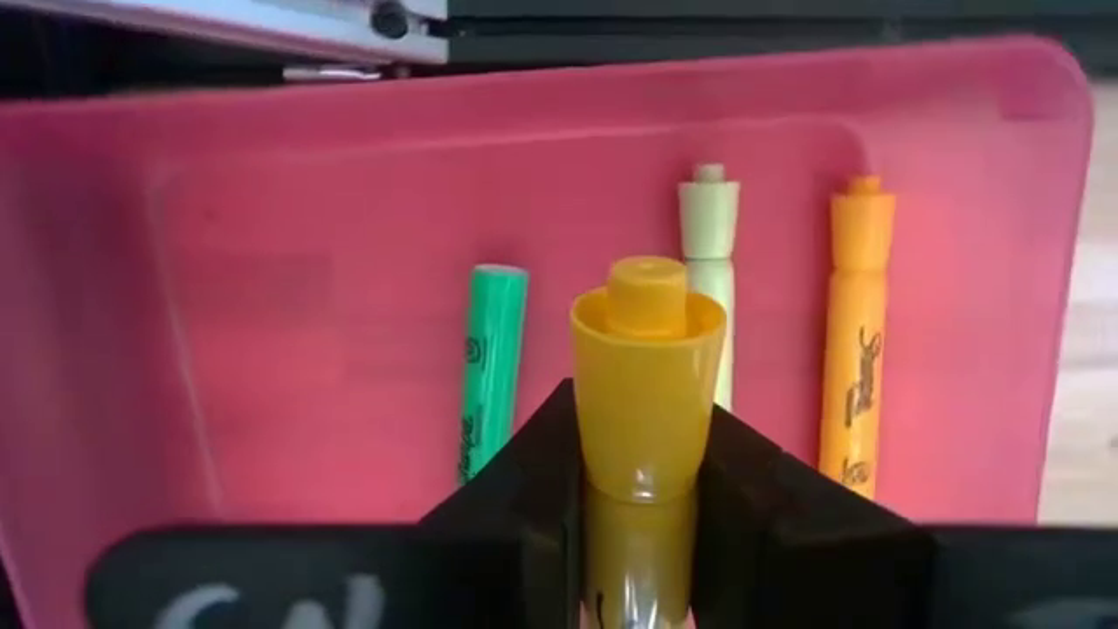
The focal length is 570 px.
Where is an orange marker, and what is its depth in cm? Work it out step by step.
Position in the image: (855, 332)
Edge pixels: (827, 334), (882, 337)
Span in pixels = √((882 - 827)² + (337 - 334)²) = 55 px
Physical span ≈ 1.7 cm
Depth = focal length · physical span / span in pixels = 570 · 1.7 / 55 = 17.6 cm
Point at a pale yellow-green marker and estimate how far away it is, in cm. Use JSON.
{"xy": [708, 262], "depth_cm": 17.6}
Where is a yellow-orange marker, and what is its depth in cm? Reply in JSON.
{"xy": [645, 393], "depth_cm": 6.8}
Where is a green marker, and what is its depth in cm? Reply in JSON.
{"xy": [488, 367], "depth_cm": 17.7}
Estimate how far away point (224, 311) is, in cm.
18.5
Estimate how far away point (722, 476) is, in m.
0.068
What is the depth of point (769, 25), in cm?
17.6
